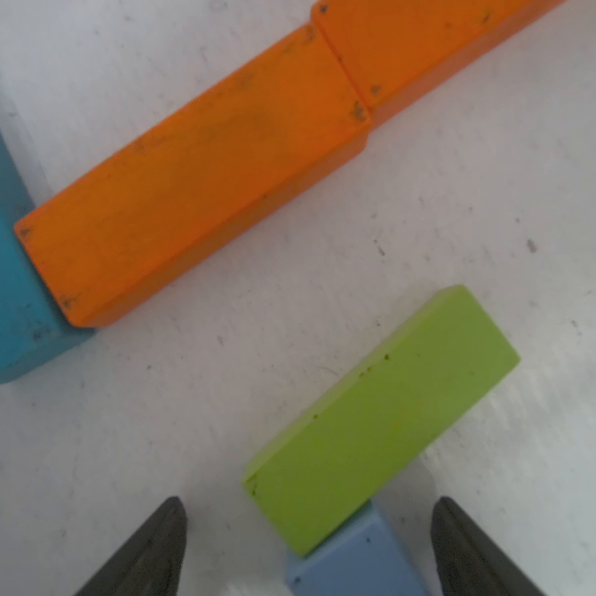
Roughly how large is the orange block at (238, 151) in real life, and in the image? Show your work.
Physical size ≈ 8.8 cm
Edges: (47, 284), (347, 77)
Size in the image = √((347 − 47)² + (284 − 77)²) = 364 px
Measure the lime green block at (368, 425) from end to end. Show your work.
Physical size ≈ 7.2 cm
Edges: (267, 517), (489, 317)
Size in the image = √((489 − 267)² + (517 − 317)²) = 299 px
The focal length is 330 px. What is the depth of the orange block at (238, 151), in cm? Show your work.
Depth = focal length × physical size / size in the image = 330 × 8.8 / 364 = 8.0 cm
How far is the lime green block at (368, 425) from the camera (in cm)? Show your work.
Depth = focal length × physical size / size in the image = 330 × 7.2 / 299 = 7.9 cm
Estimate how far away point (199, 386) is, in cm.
9.2
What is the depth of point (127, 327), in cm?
9.2
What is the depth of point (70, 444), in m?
0.091
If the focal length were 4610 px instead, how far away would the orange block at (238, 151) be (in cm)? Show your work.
Depth = focal length × physical size / size in the image = 4610 × 8.8 / 364 = 111.5 cm
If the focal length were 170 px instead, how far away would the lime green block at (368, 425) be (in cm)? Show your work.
Depth = focal length × physical size / size in the image = 170 × 7.2 / 299 = 4.1 cm
